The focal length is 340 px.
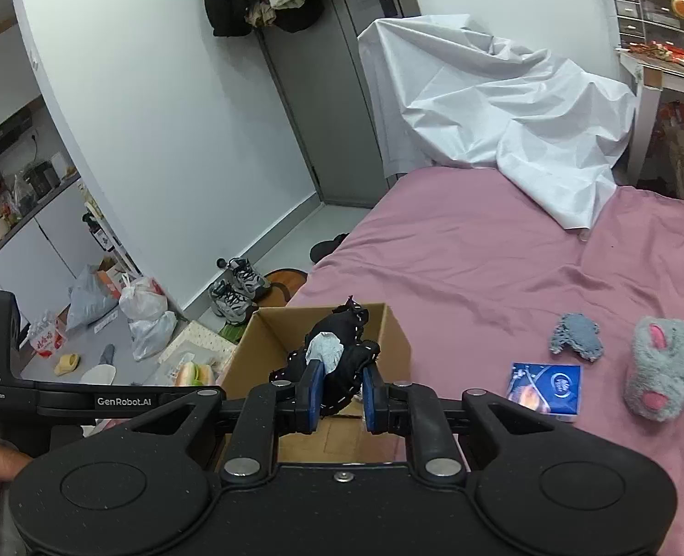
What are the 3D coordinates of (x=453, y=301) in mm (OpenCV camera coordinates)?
(133, 27, 394)

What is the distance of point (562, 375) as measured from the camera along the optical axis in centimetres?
25.4

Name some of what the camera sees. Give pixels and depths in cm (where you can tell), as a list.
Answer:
- blue packet [546,387]: 25.5 cm
- small grey cloth [575,337]: 27.6 cm
- black-and-white soft toy [334,351]: 13.7 cm
- grey plush [660,369]

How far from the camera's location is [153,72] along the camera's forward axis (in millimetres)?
966

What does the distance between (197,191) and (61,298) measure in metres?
1.456

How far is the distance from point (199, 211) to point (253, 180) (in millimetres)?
291

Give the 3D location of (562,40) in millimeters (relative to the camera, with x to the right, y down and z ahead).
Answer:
(608, -663, 627)

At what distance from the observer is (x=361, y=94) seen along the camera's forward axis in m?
1.207

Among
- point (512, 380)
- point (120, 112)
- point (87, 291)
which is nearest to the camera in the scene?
point (512, 380)

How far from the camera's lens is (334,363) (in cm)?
13.4

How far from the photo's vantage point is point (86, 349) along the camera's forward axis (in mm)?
1440

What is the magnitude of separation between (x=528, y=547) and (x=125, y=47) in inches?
56.74

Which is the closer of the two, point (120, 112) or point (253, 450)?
point (253, 450)

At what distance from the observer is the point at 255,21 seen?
100.6cm

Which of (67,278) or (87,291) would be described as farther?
(67,278)

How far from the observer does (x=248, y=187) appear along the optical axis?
56.70 inches

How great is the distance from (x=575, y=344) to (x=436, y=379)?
0.486 ft

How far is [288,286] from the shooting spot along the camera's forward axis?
130.8 cm
